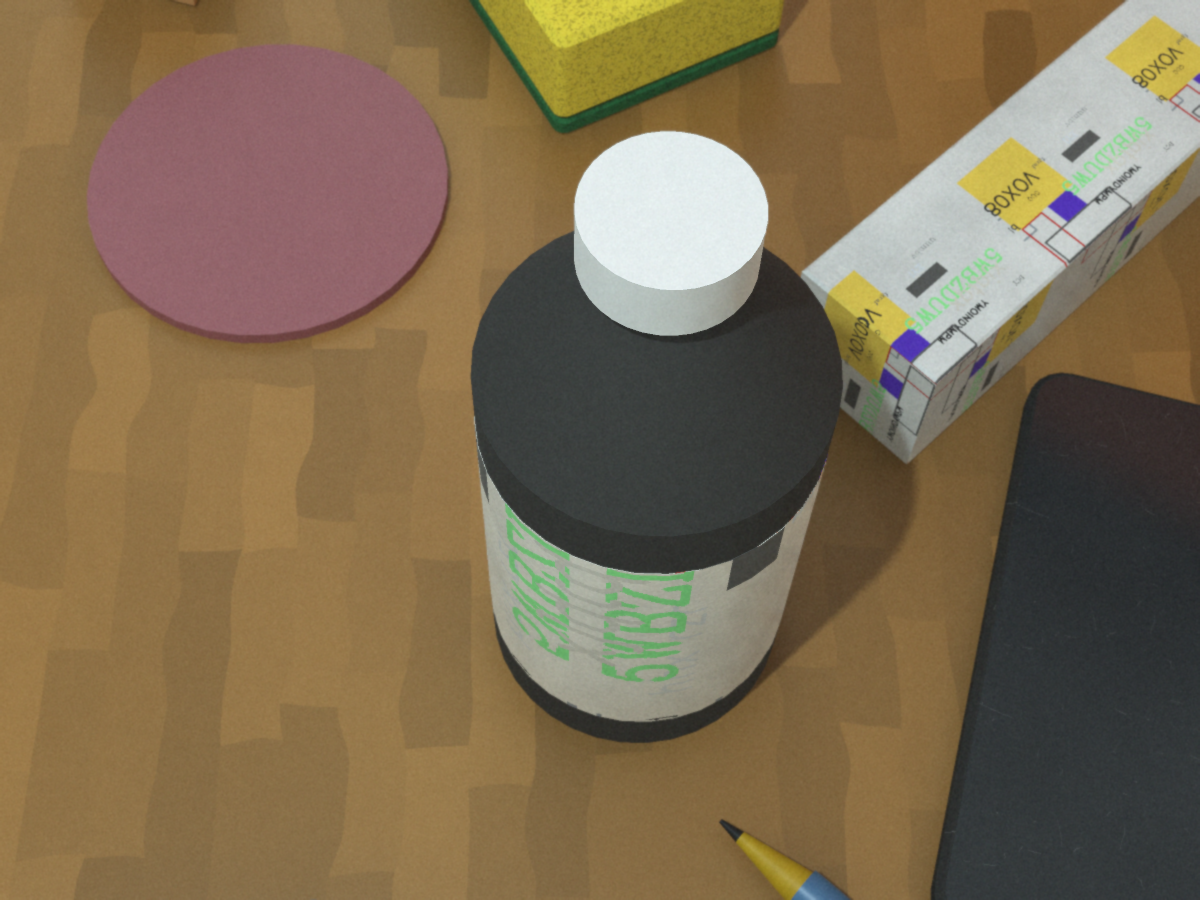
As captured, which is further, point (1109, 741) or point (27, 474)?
point (27, 474)

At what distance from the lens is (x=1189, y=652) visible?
39.6 cm

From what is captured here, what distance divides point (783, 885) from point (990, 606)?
3.26 inches

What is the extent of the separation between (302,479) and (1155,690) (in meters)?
0.205

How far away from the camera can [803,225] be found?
45.9 centimetres

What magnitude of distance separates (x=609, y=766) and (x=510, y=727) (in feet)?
0.079

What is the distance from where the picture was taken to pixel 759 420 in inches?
11.41

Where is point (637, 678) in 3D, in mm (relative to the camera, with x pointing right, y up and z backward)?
(8, -47, -355)

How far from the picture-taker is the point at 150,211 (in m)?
0.453

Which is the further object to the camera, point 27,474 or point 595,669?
point 27,474

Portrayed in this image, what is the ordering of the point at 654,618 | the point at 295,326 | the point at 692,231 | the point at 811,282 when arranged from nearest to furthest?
the point at 692,231 < the point at 654,618 < the point at 811,282 < the point at 295,326

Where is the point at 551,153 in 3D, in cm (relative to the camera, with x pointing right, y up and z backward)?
(-1.3, 8.0, -46.9)

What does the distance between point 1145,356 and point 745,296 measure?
0.672ft

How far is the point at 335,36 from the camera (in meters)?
0.487

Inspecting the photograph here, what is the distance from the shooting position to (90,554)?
0.411 meters

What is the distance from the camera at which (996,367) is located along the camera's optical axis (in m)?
0.425

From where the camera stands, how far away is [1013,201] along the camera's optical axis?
41.4 centimetres
